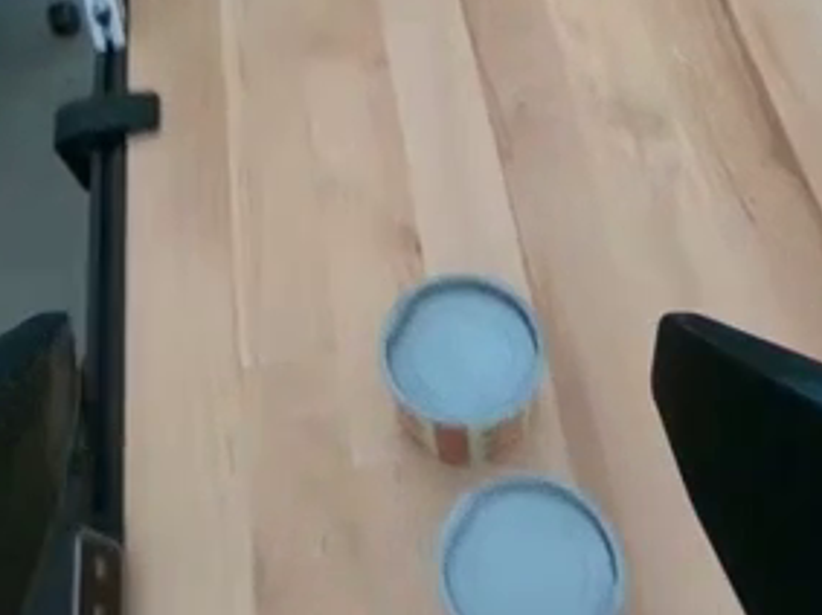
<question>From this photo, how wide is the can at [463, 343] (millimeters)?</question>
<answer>61 millimeters</answer>
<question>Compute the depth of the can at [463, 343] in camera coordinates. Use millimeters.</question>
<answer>378 millimeters</answer>
